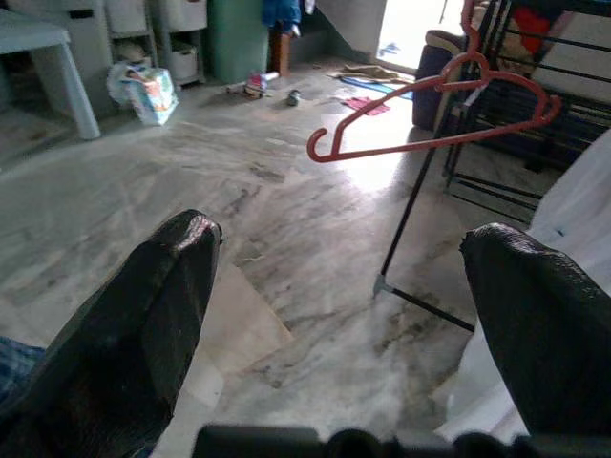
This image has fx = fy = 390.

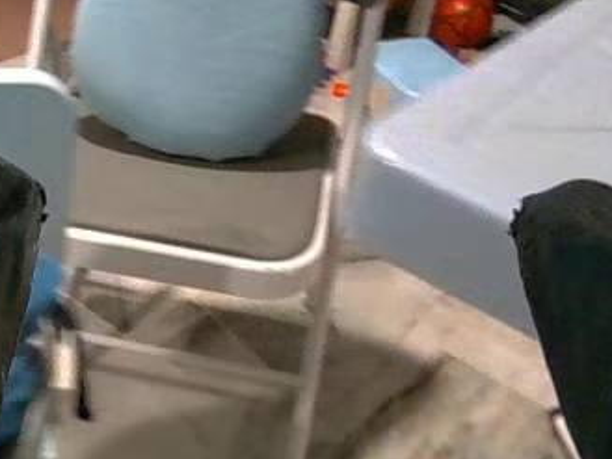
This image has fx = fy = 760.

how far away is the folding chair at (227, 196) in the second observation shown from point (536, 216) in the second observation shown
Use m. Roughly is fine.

0.75 m

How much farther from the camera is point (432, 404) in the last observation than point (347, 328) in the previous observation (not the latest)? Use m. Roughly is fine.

0.16 m

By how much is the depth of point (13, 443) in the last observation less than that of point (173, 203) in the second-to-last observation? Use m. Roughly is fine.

1.04 m

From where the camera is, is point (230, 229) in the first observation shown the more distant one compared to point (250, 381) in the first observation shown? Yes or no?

yes

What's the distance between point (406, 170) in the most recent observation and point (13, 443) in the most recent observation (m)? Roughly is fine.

0.22 m

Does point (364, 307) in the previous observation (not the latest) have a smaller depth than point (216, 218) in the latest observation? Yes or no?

no

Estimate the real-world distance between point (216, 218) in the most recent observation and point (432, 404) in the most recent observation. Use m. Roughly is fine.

0.54 m

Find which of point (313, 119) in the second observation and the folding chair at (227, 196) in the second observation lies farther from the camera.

point (313, 119) in the second observation

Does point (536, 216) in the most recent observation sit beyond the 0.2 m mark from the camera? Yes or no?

no

